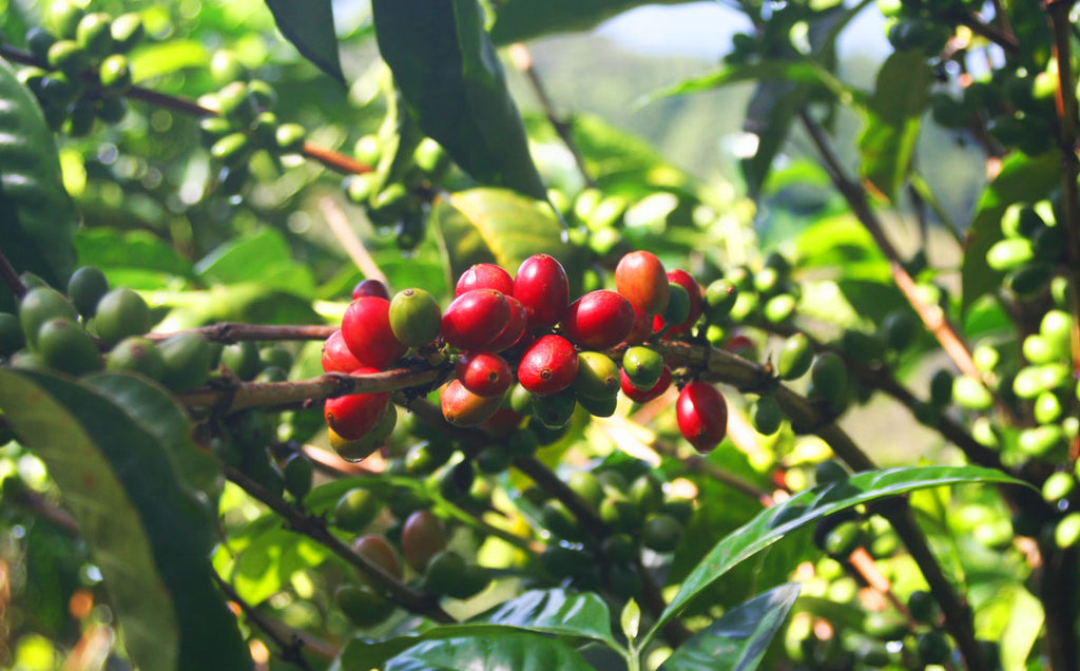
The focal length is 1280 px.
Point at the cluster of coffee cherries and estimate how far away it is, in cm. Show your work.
Location: (524, 349)
Endpoints: (323, 359), (695, 320)
Size in the image = √((695 − 323)² + (359 − 320)²) = 374 px
Actual size ≈ 7.1 cm
Distance from the camera = focal length × actual size ÷ size in the image = 1280 × 7.1 ÷ 374 = 24.3 cm
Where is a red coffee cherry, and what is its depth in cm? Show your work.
Location: (542, 289)
Endpoints: (537, 254), (547, 327)
Size in the image = √((547 − 537)² + (327 − 254)²) = 74 px
Actual size ≈ 1.4 cm
Distance from the camera = focal length × actual size ÷ size in the image = 1280 × 1.4 ÷ 74 = 24.2 cm
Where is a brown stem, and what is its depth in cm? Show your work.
Location: (343, 550)
Endpoints: (226, 467), (452, 621)
Size in the image = √((452 − 226)² + (621 − 467)²) = 273 px
Actual size ≈ 6.4 cm
Distance from the camera = focal length × actual size ÷ size in the image = 1280 × 6.4 ÷ 273 = 30.0 cm
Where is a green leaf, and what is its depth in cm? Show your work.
Location: (814, 511)
Endpoints: (645, 637), (1002, 473)
Size in the image = √((1002 − 645)² + (637 − 473)²) = 393 px
Actual size ≈ 8.2 cm
Distance from the camera = focal length × actual size ÷ size in the image = 1280 × 8.2 ÷ 393 = 26.7 cm
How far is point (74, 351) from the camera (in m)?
0.209
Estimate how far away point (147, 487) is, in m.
0.197
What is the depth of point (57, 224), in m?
0.279
